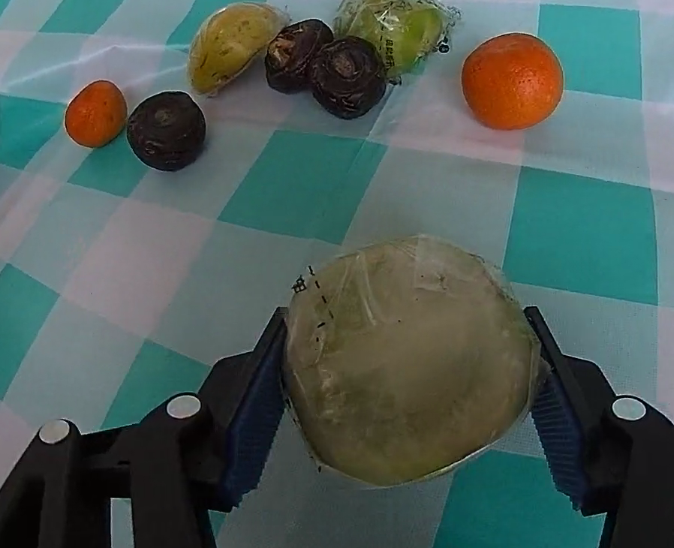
The spot at (648, 485) appears at a camera distance of 5.5 centimeters.
The spot at (437, 97) appears at a camera distance of 20.9 centimeters.
The spot at (488, 206) appears at a camera distance of 16.8 centimeters.
